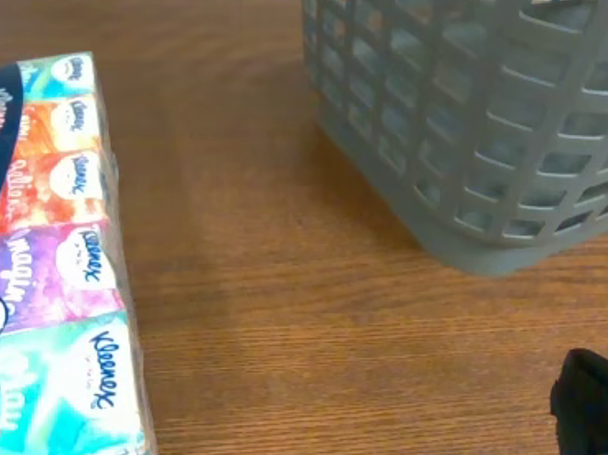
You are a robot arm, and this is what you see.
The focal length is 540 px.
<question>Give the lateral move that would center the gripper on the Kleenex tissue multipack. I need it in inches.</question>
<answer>left 3.9 inches</answer>
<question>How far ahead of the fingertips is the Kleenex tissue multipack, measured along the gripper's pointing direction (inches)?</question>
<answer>3.7 inches</answer>
